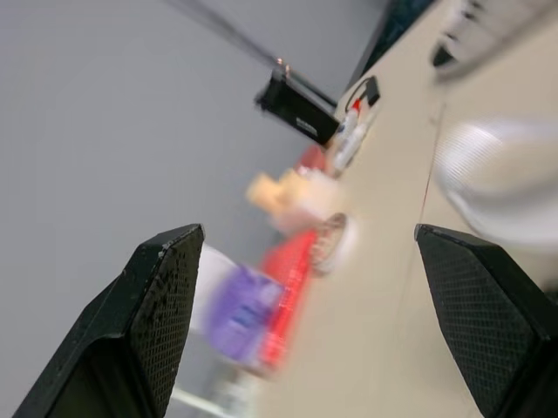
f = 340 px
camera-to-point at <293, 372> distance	15.0 inches
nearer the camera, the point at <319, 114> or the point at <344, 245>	the point at <344, 245>
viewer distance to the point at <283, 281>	19.3 inches
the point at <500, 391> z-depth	2.5 inches
